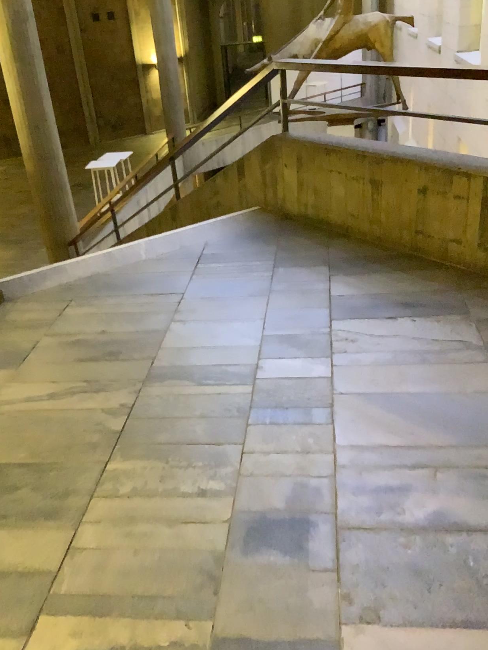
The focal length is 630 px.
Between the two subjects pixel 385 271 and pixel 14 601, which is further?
pixel 385 271

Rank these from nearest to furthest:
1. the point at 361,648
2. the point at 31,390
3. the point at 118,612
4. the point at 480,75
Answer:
the point at 361,648, the point at 118,612, the point at 31,390, the point at 480,75

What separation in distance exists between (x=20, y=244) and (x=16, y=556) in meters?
2.38

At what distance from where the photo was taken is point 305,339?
9.09 ft

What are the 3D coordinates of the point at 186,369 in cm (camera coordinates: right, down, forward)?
(-24, 18, 263)

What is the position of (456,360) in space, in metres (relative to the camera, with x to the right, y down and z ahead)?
(0.83, 0.14, 2.49)

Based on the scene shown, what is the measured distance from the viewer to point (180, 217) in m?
4.48

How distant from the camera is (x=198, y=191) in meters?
4.92

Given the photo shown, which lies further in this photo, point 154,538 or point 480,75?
point 480,75

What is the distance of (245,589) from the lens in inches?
63.9

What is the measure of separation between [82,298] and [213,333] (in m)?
0.90

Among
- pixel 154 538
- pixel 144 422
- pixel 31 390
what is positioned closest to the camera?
pixel 154 538

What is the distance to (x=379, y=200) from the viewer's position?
11.7 feet

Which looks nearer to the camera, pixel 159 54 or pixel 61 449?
pixel 61 449

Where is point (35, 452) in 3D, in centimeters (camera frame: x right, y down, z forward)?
(-74, 45, 222)

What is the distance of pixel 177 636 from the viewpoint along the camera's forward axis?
1.52 meters

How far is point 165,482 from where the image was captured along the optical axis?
2.02 m

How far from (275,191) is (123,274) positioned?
4.27 feet

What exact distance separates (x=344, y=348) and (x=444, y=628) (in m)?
1.33

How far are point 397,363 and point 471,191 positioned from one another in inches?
42.5

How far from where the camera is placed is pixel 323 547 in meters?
1.73

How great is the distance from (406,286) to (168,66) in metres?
2.08

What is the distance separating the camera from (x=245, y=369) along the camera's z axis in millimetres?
2596
